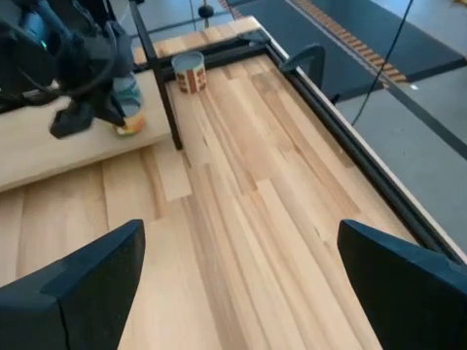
**Need depth of the red-patterned can at [190, 71] from the camera.**
The camera is 0.616 m from the red-patterned can at [190, 71].

**Quick check: width of the red-patterned can at [190, 71]?**
I'd put it at 0.057 m.

**Okay, and how long is the red-patterned can at [190, 71]?**
About 0.081 m.

